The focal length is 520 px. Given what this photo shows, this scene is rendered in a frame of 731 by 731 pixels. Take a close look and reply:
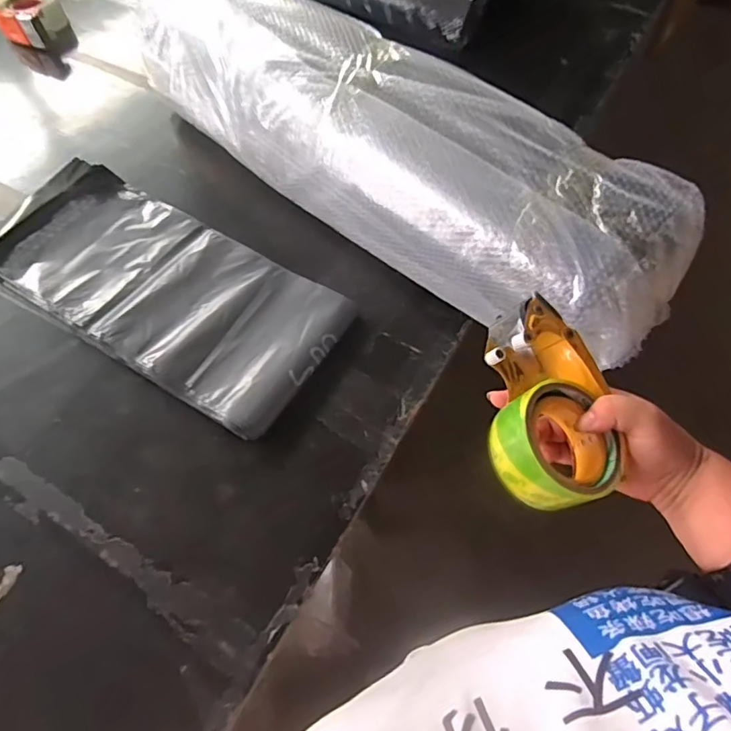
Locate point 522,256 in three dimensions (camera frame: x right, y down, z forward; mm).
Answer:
(159, -111, 512)

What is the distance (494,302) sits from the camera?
0.581 meters

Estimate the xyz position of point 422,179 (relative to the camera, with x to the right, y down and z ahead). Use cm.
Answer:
(6.4, -20.8, 56.2)

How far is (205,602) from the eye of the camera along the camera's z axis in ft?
1.740

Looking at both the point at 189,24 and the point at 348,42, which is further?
the point at 189,24

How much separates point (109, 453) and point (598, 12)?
130.0cm

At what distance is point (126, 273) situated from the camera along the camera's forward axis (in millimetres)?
721

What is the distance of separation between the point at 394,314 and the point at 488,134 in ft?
0.833

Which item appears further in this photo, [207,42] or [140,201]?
[140,201]

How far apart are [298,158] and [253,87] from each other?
11.4 cm

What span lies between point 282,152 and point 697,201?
51.5cm

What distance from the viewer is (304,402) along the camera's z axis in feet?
2.080

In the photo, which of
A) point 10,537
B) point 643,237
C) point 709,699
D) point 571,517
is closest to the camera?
point 709,699

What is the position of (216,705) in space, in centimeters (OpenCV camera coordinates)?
(-13.2, 30.2, 49.6)

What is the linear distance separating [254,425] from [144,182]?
45.7cm

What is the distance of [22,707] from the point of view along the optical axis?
0.513 metres

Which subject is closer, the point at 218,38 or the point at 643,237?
the point at 643,237

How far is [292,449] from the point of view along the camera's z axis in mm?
604

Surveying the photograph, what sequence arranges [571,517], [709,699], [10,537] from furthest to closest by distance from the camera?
[571,517] > [10,537] > [709,699]

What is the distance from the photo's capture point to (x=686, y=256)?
1.787 ft

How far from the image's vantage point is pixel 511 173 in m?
0.536

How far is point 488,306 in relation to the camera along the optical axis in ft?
1.950

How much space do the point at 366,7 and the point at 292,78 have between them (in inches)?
22.51
